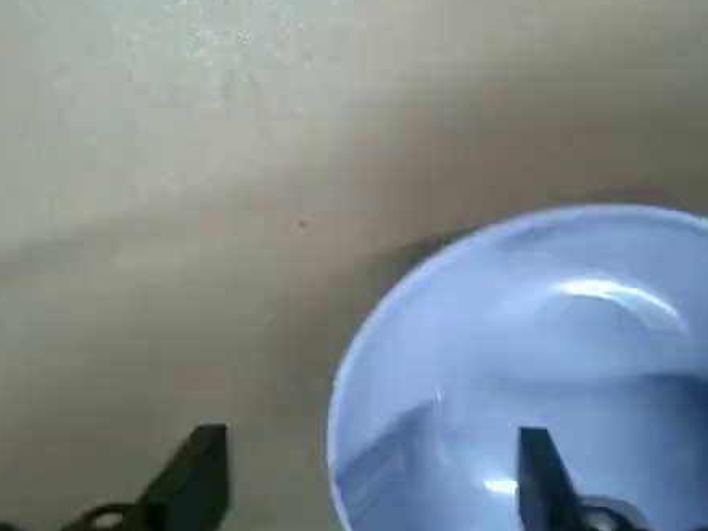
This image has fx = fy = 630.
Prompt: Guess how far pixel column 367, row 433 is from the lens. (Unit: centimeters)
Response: 18.0

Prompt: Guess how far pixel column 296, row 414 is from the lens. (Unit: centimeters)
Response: 22.9

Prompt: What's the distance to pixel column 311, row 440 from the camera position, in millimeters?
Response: 231

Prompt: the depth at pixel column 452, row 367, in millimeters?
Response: 194

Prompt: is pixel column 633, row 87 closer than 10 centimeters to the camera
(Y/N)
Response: N.

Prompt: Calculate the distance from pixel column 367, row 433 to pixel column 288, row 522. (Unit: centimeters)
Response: 8.7

